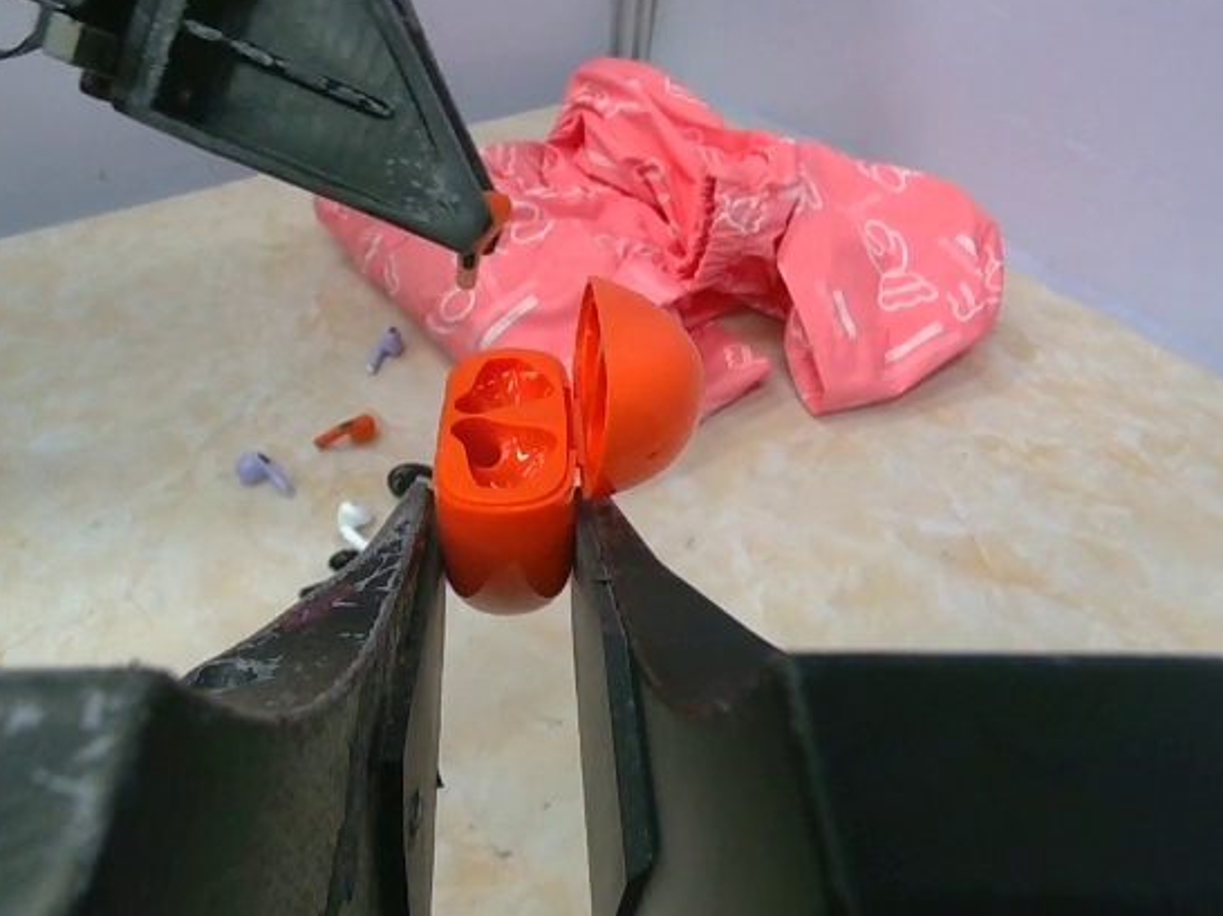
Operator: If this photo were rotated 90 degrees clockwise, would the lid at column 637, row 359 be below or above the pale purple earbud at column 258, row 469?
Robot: below
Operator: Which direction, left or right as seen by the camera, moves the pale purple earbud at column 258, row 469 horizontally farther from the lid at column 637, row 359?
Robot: left
